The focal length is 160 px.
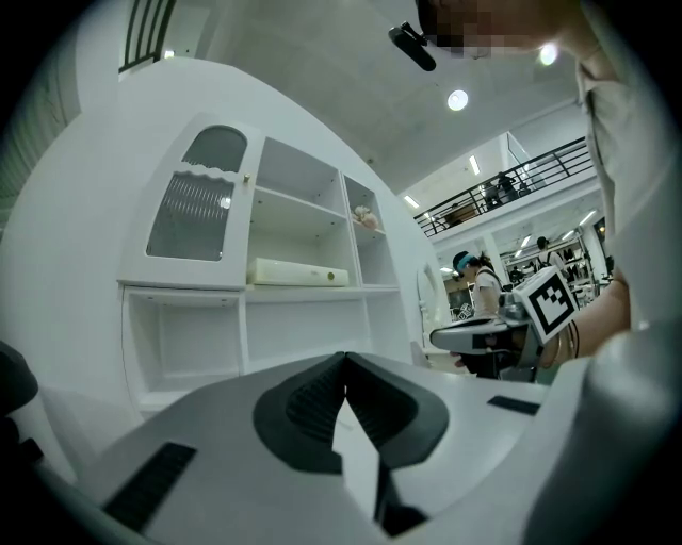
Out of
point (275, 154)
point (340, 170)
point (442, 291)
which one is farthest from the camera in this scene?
point (442, 291)

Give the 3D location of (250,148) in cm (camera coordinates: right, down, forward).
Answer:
(-31.8, -43.8, 43.9)

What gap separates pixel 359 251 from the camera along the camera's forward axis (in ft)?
3.178

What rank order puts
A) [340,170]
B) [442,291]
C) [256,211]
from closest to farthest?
1. [256,211]
2. [340,170]
3. [442,291]

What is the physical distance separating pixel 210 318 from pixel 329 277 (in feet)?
1.396

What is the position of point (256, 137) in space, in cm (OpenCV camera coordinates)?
(-32.5, -51.5, 46.4)

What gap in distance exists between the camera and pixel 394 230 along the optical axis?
62.59 inches

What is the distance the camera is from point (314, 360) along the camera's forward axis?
0.316 feet

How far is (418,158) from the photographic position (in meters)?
4.281

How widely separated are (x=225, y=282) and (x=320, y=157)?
1.247 meters

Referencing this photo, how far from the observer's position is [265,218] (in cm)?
58.0

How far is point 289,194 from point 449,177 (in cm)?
619.8

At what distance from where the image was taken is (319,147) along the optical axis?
1158 millimetres

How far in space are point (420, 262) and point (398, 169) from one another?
464.2cm

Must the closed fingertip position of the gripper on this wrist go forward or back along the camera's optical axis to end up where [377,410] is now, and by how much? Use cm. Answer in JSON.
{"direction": "back", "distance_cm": 3.7}

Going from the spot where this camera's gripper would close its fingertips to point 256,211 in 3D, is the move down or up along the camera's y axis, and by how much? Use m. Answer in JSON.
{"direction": "up", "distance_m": 0.278}

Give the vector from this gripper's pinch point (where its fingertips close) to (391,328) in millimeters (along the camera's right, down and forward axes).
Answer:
(259, 246, 700)

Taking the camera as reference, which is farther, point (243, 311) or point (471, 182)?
point (471, 182)

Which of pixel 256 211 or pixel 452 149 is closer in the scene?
pixel 256 211

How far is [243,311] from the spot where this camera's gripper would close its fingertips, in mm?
333

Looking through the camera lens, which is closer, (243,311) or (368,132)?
(243,311)

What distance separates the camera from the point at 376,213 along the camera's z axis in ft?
2.942

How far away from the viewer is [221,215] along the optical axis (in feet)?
1.119

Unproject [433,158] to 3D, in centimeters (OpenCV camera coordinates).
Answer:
(291.6, -364.9, 406.9)

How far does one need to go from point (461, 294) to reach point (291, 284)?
20.144 feet

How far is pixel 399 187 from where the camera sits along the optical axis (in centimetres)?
507.8

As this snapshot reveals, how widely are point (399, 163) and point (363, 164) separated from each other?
13.888 feet
